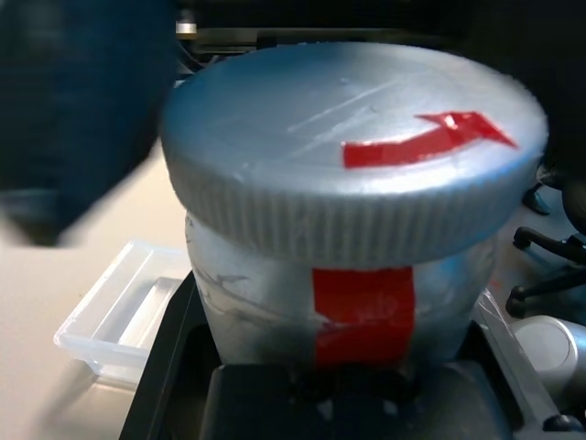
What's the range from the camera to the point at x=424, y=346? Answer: 6.7 centimetres
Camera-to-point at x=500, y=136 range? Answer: 5.6 centimetres
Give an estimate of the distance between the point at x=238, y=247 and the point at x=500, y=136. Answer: 4.5 centimetres
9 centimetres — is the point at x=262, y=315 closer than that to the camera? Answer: yes
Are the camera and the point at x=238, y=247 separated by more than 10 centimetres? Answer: no
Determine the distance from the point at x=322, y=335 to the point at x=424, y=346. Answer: 2.1 centimetres
